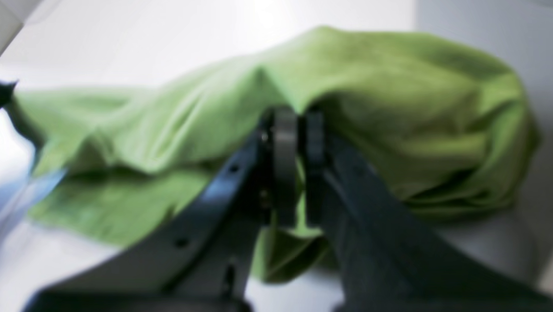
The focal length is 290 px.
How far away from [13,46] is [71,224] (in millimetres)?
468

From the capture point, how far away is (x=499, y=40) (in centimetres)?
27.8

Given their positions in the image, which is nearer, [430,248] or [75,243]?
[430,248]

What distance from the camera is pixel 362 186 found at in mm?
75

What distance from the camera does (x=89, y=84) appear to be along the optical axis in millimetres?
432

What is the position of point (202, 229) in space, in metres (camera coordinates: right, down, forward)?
(-0.016, 0.016, 0.064)

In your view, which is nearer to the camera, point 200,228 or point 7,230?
point 200,228

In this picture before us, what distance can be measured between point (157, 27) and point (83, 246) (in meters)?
0.33

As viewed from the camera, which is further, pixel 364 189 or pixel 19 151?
pixel 19 151

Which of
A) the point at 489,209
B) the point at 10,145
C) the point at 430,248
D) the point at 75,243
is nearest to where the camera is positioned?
the point at 430,248

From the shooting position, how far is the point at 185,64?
1.291 feet

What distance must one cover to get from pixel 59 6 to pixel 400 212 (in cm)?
76.0

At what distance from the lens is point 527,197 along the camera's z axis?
8.35 inches

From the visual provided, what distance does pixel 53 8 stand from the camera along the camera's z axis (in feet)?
1.93

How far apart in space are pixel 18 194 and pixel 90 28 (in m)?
0.30

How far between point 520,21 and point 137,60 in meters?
0.49

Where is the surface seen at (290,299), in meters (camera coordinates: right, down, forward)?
(0.012, 0.113, 0.231)

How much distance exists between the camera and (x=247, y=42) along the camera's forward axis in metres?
0.38

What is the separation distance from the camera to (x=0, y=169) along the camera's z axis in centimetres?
39.9

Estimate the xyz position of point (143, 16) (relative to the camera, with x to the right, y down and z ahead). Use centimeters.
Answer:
(-22.1, -23.2, 48.2)

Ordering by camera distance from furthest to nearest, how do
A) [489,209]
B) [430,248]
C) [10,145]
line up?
[10,145], [489,209], [430,248]

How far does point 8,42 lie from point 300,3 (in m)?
0.59

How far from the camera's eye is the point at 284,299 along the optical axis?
9.15 inches
